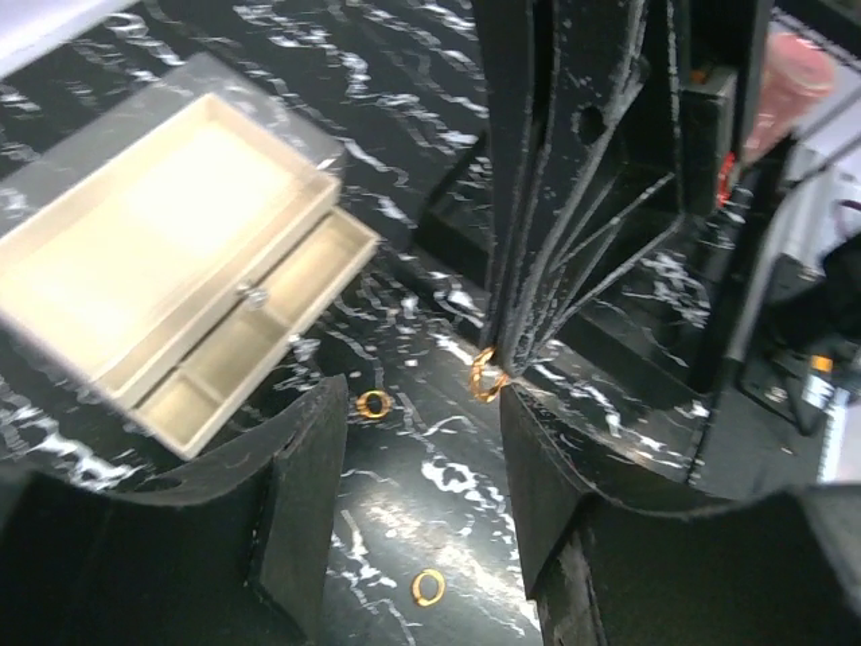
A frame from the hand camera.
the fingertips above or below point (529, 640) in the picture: above
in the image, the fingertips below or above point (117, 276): below
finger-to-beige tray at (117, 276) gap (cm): 29
